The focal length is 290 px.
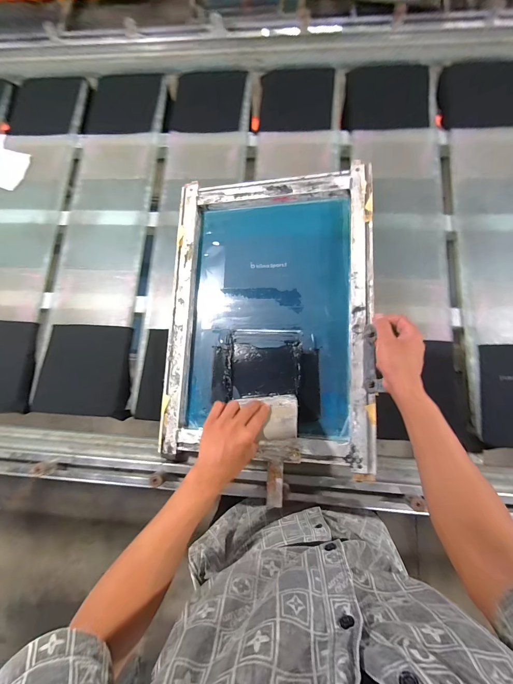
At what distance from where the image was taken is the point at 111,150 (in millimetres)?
720

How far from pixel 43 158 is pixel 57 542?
142.0 cm

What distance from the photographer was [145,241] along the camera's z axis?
0.674 metres

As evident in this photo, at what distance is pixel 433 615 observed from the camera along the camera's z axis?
0.240 metres

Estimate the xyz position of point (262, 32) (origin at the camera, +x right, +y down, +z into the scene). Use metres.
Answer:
(0.015, -0.754, 0.709)

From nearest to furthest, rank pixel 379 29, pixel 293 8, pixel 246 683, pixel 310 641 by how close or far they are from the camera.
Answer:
pixel 246 683 < pixel 310 641 < pixel 379 29 < pixel 293 8

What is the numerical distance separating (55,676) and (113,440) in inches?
15.88

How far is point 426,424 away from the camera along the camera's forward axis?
0.384 metres

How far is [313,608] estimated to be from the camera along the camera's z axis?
0.797 ft

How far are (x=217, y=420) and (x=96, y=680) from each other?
26.3cm

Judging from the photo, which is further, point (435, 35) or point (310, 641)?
point (435, 35)

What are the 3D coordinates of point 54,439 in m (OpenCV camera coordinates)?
(-0.407, 0.196, 0.587)

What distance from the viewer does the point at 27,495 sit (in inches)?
49.71

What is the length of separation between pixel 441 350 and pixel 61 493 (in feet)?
5.021

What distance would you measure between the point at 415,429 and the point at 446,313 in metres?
0.310

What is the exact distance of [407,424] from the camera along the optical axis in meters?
0.411

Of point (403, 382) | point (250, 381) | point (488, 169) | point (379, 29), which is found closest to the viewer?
point (403, 382)

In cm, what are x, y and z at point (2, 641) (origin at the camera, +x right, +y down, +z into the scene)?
(-95.8, 112.8, 109.8)

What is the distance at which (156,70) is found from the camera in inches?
30.57

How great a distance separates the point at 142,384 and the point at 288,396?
12.14 inches

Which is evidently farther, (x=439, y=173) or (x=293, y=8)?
(x=293, y=8)

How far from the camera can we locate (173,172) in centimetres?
69.4

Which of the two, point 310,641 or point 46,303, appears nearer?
point 310,641
